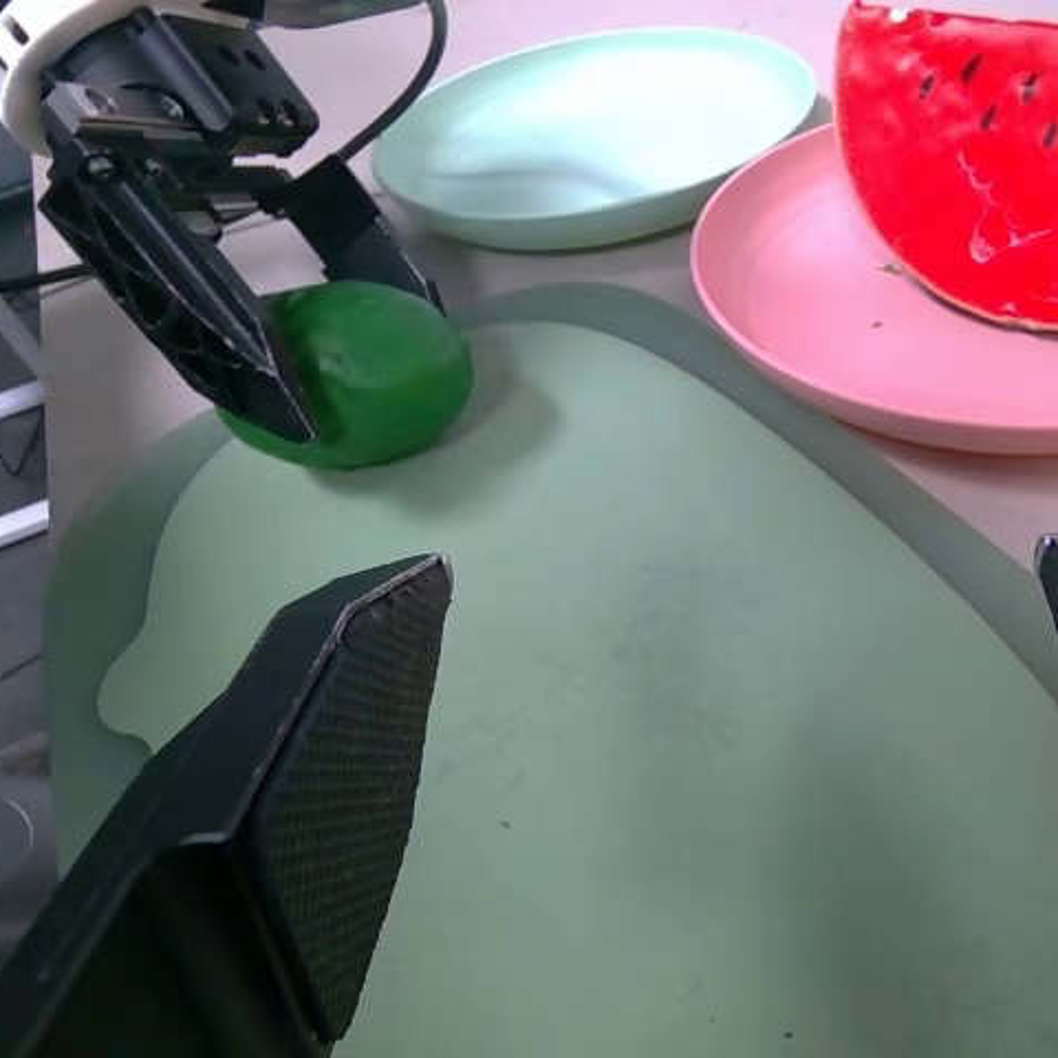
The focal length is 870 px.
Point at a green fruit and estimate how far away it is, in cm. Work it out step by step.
Location: (380, 358)
Endpoints: (317, 465), (393, 289)
Span in pixels = sqrt((393 - 317)^2 + (465 - 289)^2) = 192 px
Physical span ≈ 5.4 cm
Depth = focal length * physical span / span in pixels = 870 * 5.4 / 192 = 24.5 cm
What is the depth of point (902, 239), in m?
0.27
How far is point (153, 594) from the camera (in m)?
0.23
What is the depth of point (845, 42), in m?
0.26
